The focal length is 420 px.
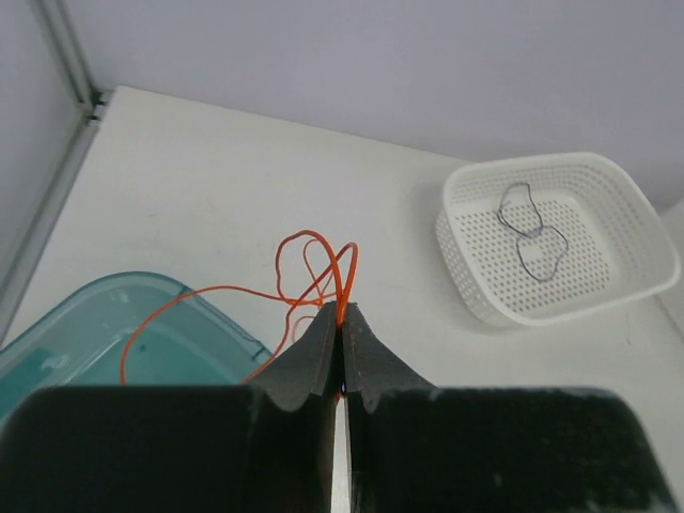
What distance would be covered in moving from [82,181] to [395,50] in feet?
1.48

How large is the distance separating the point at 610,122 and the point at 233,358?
2.086 feet

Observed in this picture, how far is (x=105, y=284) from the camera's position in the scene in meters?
0.42

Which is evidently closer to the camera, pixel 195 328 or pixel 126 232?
pixel 195 328

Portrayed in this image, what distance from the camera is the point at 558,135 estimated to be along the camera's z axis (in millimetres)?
635

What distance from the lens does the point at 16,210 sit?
0.54 m

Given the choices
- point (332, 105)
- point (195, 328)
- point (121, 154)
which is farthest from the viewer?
point (332, 105)

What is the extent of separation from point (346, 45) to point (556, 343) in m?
0.51

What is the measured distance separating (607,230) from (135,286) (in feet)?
2.36

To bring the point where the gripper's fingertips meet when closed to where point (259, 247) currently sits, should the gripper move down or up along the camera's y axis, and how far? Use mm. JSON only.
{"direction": "up", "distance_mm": 45}

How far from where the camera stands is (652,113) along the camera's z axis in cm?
57.8

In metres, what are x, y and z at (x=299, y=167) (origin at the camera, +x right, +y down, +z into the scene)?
(-0.043, -0.154, 0.631)

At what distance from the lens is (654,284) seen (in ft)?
1.91

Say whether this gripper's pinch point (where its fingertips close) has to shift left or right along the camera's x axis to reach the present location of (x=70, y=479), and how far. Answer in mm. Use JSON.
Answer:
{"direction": "left", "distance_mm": 16}

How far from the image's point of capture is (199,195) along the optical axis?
0.58 m

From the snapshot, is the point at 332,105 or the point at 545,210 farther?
the point at 545,210

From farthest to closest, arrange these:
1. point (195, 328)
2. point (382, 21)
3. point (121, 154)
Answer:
point (121, 154), point (382, 21), point (195, 328)

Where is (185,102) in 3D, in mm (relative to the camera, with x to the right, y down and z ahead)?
(-221, -260, 646)

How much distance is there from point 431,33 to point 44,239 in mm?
553

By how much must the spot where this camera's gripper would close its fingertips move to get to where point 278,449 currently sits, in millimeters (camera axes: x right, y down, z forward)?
(-3, 1, -108)

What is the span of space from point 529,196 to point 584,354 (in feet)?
0.86

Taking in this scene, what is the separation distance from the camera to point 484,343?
1.850 ft

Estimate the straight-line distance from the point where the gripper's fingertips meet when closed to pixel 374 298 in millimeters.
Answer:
418

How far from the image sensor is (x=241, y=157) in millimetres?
619

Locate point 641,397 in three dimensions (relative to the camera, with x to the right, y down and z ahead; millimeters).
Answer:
(456, 185, 577)

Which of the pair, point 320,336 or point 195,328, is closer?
point 320,336

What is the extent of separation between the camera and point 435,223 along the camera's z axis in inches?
24.99
